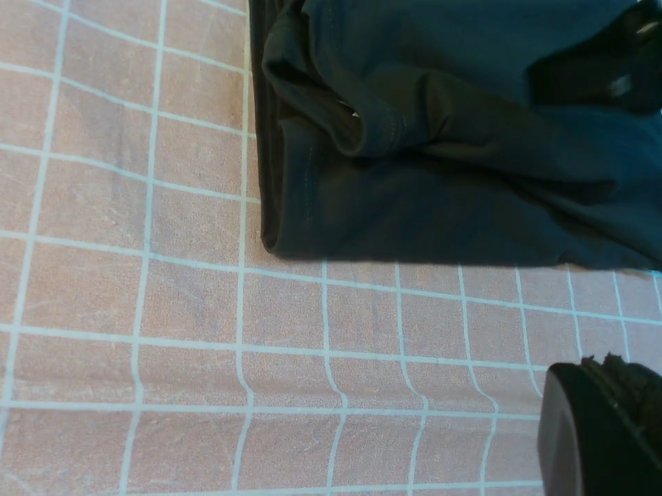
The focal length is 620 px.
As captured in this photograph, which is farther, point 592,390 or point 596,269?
point 596,269

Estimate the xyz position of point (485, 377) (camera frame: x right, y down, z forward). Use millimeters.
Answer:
(94, 79, 372)

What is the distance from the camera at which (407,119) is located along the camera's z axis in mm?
362

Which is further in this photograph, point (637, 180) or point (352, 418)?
point (637, 180)

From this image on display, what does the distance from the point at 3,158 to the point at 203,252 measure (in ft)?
0.32

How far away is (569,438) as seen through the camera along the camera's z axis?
0.10 m

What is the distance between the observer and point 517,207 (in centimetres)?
41.4

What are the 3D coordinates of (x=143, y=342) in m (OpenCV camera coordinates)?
(-0.085, 0.043, 0.288)

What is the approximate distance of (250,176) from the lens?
0.34 m

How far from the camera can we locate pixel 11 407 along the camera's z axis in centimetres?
25.5

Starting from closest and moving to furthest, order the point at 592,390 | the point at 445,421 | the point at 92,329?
1. the point at 592,390
2. the point at 92,329
3. the point at 445,421

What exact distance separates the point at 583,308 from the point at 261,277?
0.24 meters

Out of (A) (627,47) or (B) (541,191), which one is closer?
(A) (627,47)

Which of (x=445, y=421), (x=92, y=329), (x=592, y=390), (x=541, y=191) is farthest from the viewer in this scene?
(x=541, y=191)

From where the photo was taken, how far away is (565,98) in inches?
13.53

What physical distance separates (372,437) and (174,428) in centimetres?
10.2

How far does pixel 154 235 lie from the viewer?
30.3 cm

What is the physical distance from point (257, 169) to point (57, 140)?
0.10 m

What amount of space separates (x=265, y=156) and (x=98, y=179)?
86 mm

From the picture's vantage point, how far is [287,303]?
0.33m

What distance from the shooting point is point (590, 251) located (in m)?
0.44

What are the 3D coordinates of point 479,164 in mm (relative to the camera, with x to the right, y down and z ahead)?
(94, -53, 392)

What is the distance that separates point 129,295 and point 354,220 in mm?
128
